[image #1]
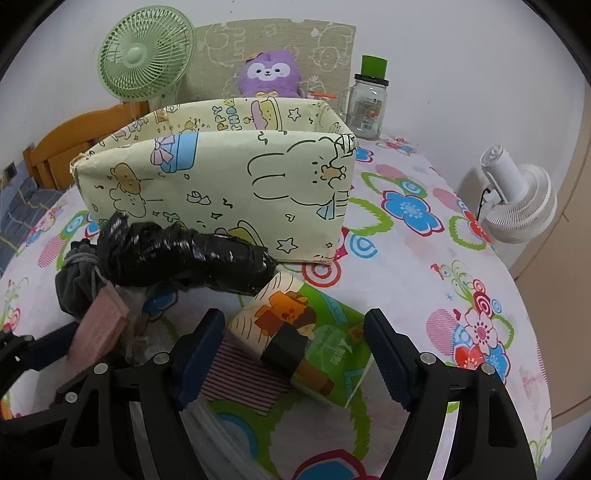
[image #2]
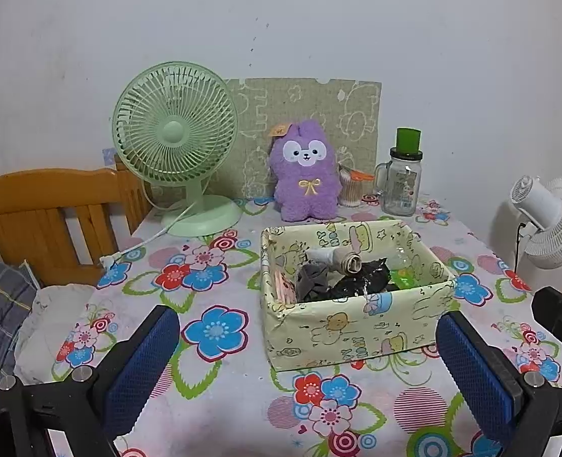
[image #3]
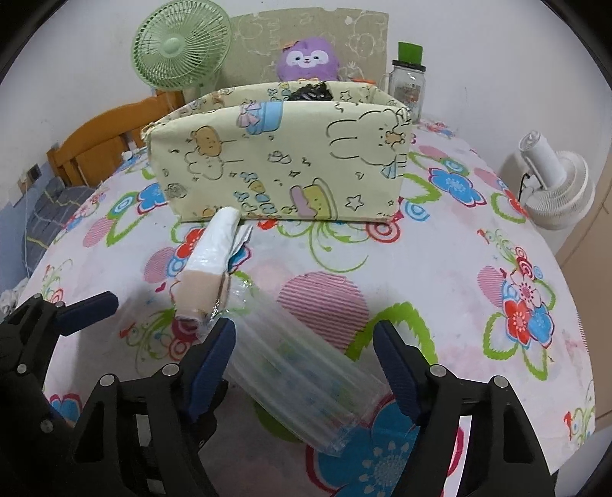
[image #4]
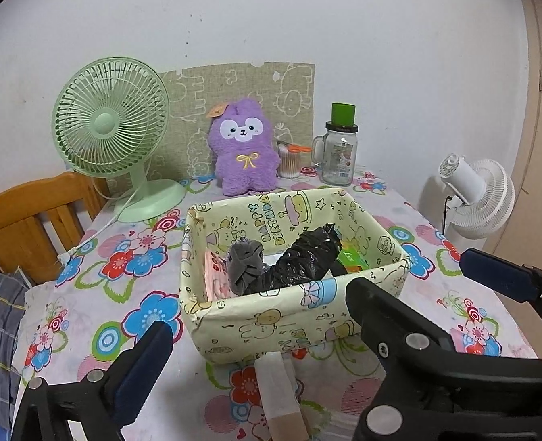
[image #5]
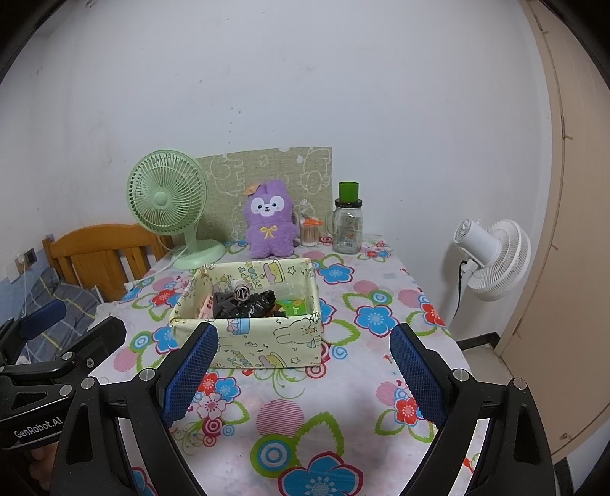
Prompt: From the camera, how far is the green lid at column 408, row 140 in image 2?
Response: about 57.8cm

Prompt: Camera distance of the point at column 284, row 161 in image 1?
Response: about 10.7cm

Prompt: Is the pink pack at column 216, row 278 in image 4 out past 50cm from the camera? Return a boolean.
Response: false

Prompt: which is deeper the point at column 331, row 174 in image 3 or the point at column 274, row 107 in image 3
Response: the point at column 331, row 174 in image 3

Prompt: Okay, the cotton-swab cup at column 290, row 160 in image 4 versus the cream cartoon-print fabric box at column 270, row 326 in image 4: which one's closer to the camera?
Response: the cream cartoon-print fabric box

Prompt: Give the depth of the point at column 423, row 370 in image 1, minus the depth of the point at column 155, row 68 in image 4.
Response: -39.4cm

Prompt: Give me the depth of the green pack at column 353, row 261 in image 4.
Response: about 25.3cm

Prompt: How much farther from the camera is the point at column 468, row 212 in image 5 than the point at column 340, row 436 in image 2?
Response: 46.7cm

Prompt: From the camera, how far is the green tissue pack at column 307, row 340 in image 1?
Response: about 10.6cm

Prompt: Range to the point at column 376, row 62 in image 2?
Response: about 61.9cm

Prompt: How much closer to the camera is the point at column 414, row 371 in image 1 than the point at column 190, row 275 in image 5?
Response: 49.7cm

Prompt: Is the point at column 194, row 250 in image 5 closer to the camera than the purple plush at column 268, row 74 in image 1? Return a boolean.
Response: false

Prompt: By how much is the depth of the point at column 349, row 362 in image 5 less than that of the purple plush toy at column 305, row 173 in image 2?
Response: 30.1cm

